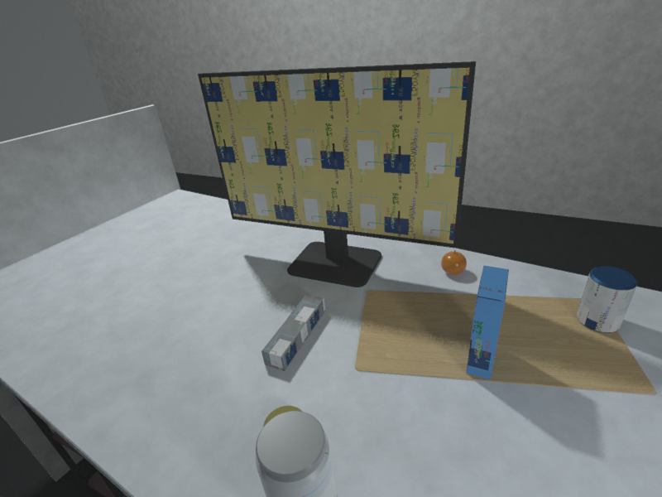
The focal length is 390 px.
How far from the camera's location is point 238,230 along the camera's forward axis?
124.8 cm

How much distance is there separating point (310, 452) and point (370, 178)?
585mm

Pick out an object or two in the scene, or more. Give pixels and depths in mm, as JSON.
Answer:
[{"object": "can", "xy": [606, 298], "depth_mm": 706}, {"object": "jar", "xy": [295, 457], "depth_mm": 436}, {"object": "monitor", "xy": [345, 156], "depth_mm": 858}, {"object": "box", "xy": [486, 320], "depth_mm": 614}]

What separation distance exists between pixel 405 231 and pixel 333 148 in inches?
9.84

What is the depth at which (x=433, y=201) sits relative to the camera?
0.832 meters

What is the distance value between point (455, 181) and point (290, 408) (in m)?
0.537

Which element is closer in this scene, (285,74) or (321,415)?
(321,415)

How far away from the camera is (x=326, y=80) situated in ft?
2.592

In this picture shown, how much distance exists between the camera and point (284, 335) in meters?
0.760

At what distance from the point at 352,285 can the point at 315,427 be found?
1.613 feet

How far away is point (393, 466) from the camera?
0.561 m

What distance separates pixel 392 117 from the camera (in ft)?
2.543

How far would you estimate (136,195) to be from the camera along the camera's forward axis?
1.472 meters

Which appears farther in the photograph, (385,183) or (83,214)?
(83,214)

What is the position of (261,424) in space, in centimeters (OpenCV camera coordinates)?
(-11.4, 29.0, 63.8)

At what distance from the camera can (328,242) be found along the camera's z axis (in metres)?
1.012

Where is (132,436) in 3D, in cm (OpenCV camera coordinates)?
(-32.7, 31.1, 63.8)

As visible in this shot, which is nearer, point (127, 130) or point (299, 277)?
point (299, 277)
